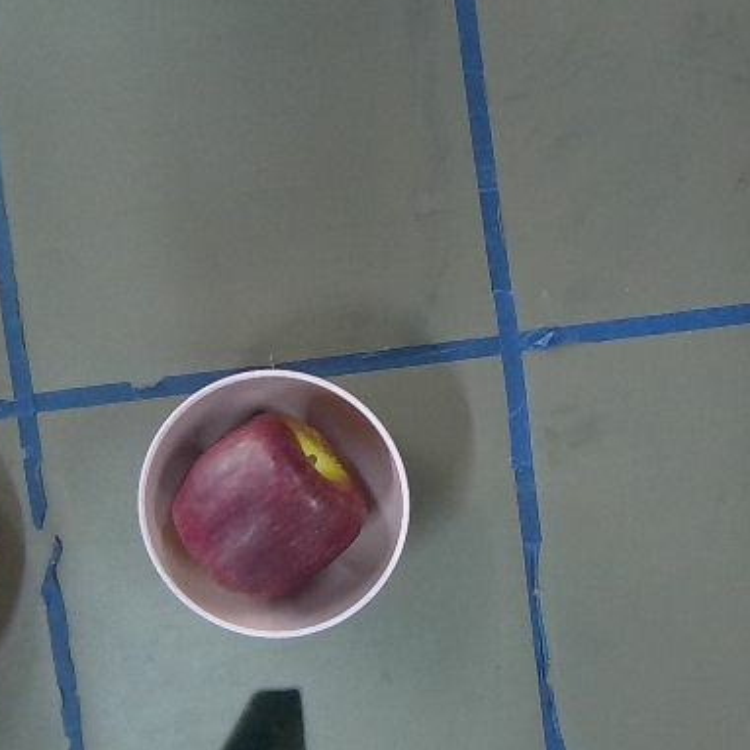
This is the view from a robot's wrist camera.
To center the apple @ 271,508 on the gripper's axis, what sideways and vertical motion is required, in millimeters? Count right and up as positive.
[-115, -22]
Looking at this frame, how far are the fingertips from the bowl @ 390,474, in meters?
0.282
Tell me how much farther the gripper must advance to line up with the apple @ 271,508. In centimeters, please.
22.8
